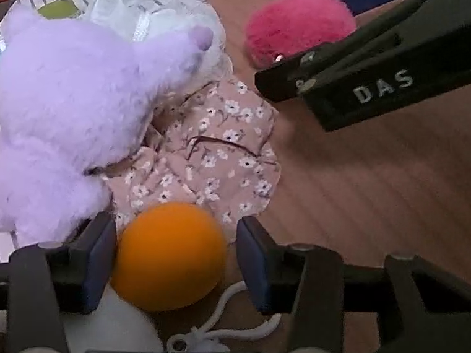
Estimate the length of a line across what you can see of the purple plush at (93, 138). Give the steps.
Physical size ≈ 7.8 cm
Edges: (84, 219), (106, 28)
Size in pixels = √((106 - 84)² + (219 - 28)²) = 192 px
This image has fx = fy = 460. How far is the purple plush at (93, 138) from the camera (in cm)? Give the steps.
Depth = focal length · physical size / size in pixels = 460 · 7.8 / 192 = 18.7 cm
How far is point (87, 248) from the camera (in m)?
0.115
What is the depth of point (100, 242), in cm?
12.4
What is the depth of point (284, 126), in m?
0.229
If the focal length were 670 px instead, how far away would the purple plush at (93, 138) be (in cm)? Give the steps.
Depth = focal length · physical size / size in pixels = 670 · 7.8 / 192 = 27.2 cm
